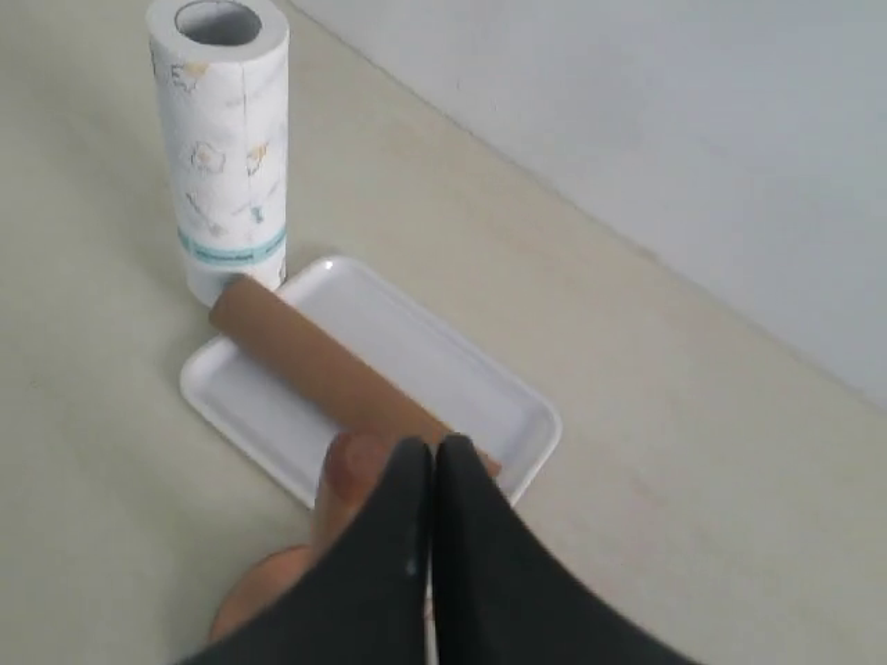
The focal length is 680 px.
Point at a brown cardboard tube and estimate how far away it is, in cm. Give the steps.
Pixel: (269, 329)
Endpoints: (308, 400), (346, 349)
Apparent span = √((346 - 308)² + (400 - 349)²) = 64 px
Physical span ≈ 4.7 cm
Distance = focal length × physical span / apparent span = 680 × 4.7 / 64 = 49.9 cm
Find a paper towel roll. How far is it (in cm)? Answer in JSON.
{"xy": [219, 51], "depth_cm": 39.1}
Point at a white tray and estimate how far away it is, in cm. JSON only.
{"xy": [398, 338], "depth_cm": 59.6}
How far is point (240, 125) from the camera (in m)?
0.423
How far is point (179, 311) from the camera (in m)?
0.574
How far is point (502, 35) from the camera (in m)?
0.678
